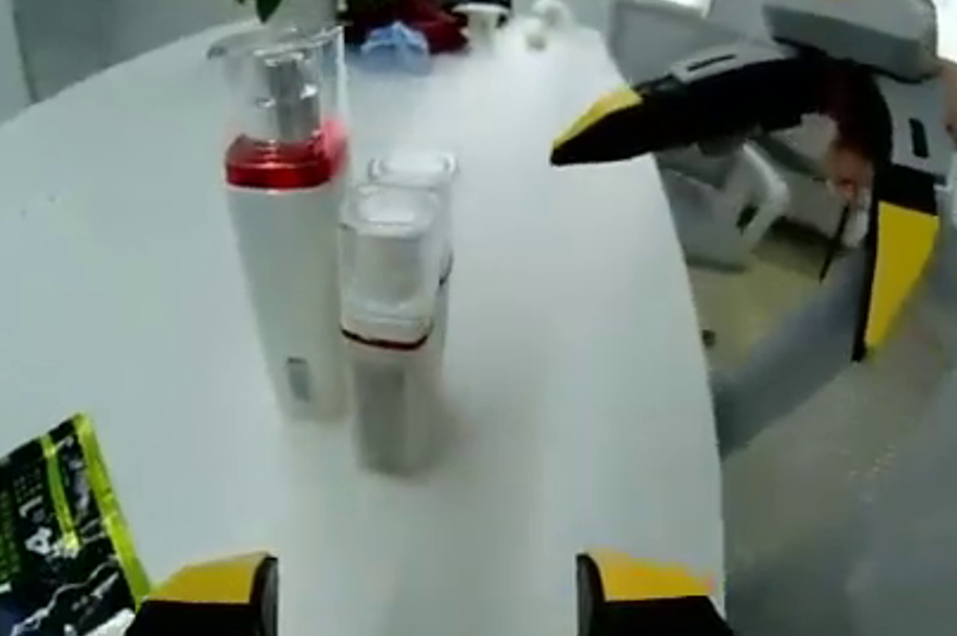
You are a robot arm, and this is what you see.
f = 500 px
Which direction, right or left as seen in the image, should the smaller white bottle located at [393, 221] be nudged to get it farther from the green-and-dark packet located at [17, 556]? Right
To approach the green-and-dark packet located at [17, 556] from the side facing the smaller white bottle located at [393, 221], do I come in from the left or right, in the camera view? Right
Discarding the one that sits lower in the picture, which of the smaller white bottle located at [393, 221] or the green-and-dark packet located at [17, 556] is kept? The smaller white bottle
